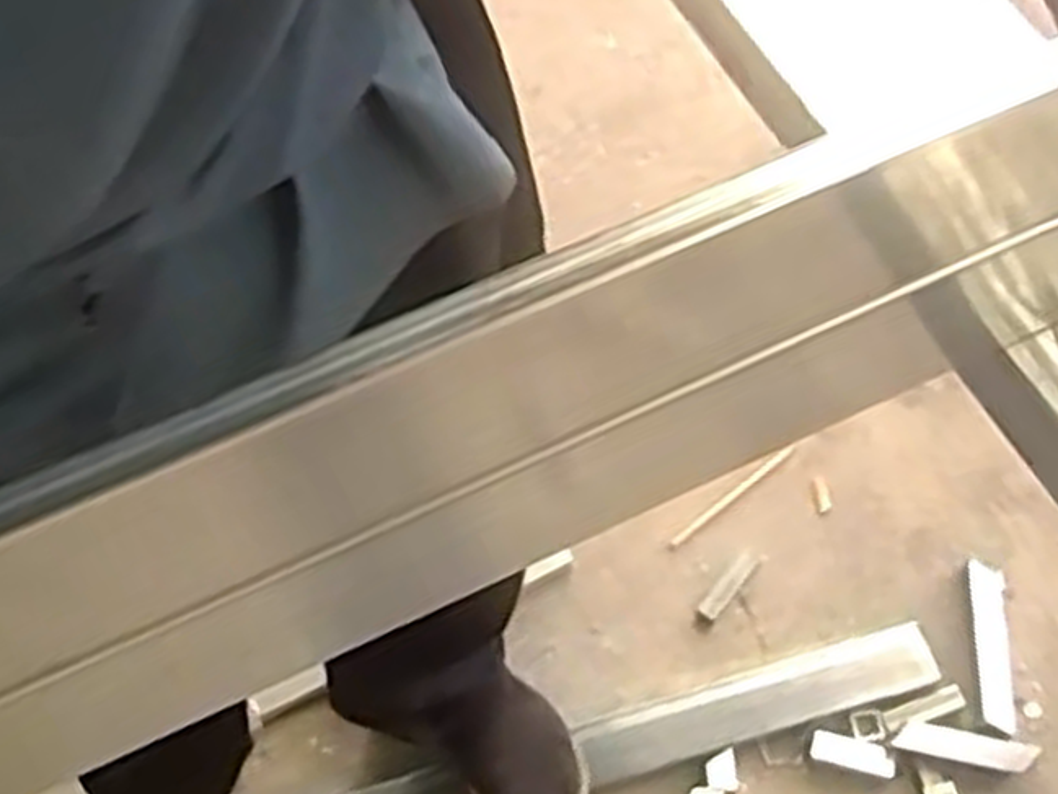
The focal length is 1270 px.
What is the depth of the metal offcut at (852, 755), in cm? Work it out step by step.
Edge pixels: (810, 744), (896, 765)
Physical size ≈ 8.3 cm
Apparent size = √((896 − 810)² + (765 − 744)²) = 89 px
Depth = focal length × physical size ÷ apparent size = 1270 × 8.3 ÷ 89 = 118.4 cm
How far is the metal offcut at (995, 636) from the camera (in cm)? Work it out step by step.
Edge pixels: (984, 562), (1001, 733)
Physical size ≈ 16.8 cm
Apparent size = √((1001 − 984)² + (733 − 562)²) = 172 px
Depth = focal length × physical size ÷ apparent size = 1270 × 16.8 ÷ 172 = 124.0 cm
